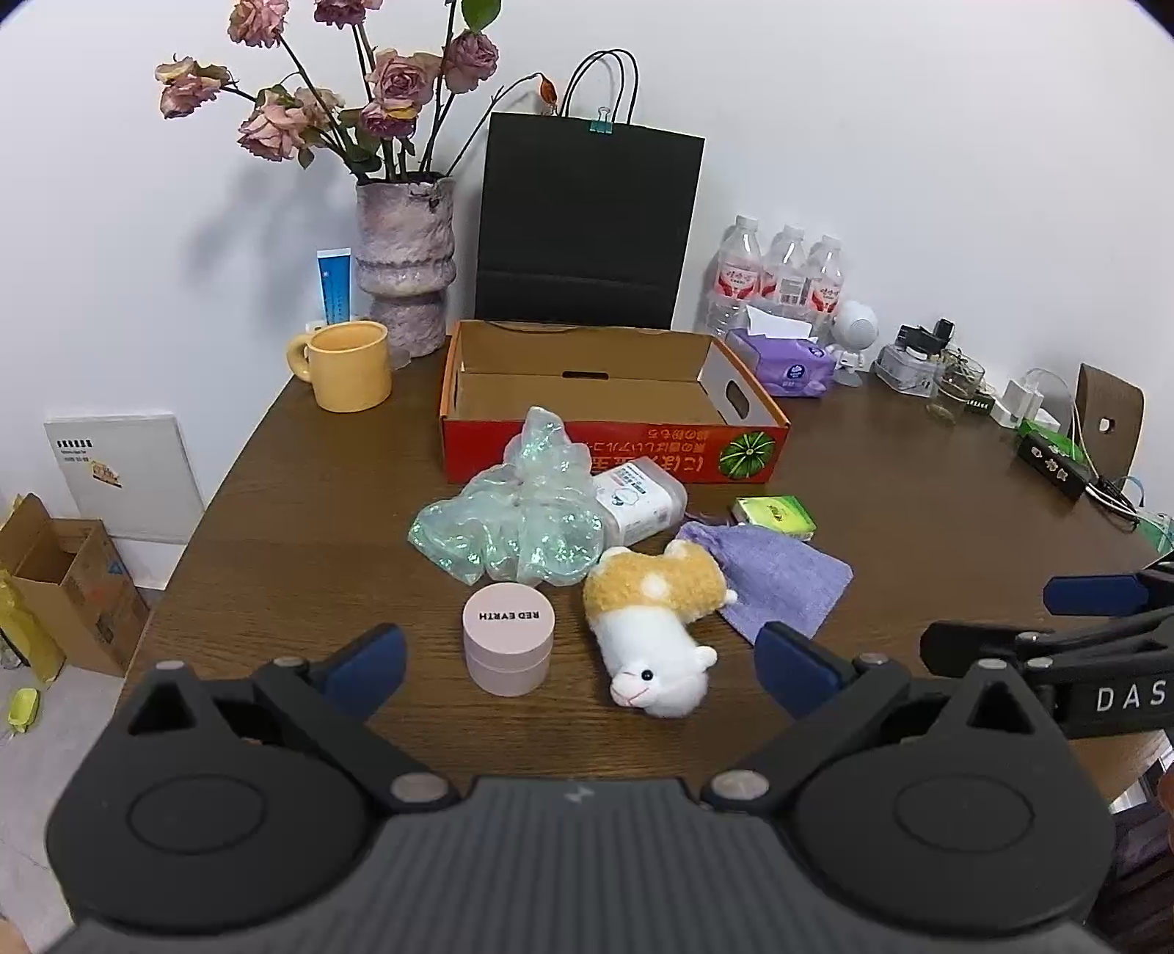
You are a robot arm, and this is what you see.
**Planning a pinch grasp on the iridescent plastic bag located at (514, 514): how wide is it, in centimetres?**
13.1 cm.

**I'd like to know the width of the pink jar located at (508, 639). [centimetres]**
5.3 cm.

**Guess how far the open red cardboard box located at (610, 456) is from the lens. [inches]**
19.4 in.

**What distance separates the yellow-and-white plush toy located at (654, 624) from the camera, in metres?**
0.328 m.

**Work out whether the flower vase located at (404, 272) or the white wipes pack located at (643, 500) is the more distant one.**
The flower vase.

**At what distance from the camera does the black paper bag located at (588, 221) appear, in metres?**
0.594 m.

